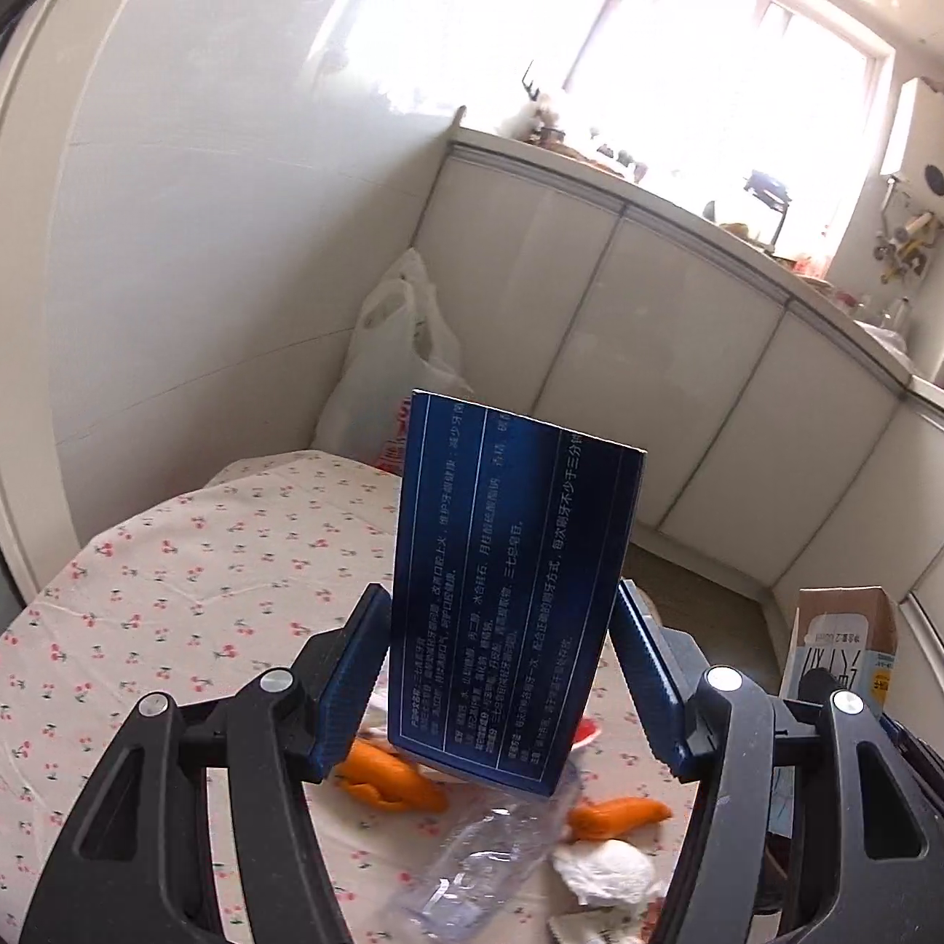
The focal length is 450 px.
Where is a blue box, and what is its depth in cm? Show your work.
Location: (510, 583)
Opposite edges: (394, 573), (607, 623)
Span in the image = √((607 - 394)² + (623 - 573)²) = 219 px
Real span ≈ 5.5 cm
Distance from the camera = focal length × real span / span in the image = 450 × 5.5 / 219 = 11.3 cm
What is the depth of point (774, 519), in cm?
96.7
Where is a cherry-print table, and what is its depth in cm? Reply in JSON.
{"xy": [168, 605], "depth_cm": 28.1}
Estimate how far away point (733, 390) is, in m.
0.866
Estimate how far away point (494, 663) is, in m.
0.107
